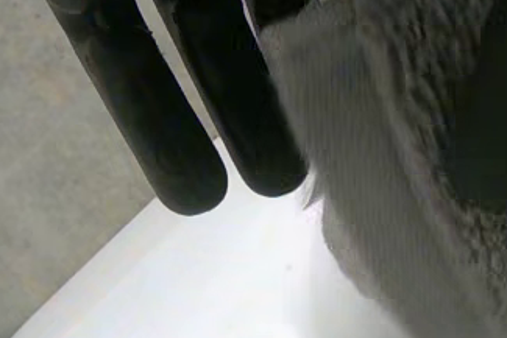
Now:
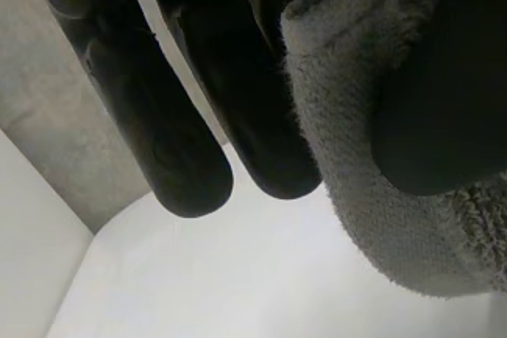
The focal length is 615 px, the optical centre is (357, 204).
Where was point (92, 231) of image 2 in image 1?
out of view
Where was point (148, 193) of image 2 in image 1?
[41, 307]
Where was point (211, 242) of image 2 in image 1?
out of view
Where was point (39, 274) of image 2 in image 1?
out of view
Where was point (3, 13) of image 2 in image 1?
out of view
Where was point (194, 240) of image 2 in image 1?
out of view
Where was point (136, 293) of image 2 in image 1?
out of view
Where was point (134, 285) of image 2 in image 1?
out of view
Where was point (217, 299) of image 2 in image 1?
out of view
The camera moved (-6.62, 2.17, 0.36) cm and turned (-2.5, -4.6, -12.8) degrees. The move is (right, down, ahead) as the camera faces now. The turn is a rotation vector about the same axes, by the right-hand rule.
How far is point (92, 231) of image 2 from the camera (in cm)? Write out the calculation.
Match in image 1: out of view, so can't triangulate
Estimated depth ≈ 67.7 cm
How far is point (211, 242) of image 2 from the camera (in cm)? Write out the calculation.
Match in image 1: out of view, so can't triangulate
Estimated depth ≈ 44.3 cm
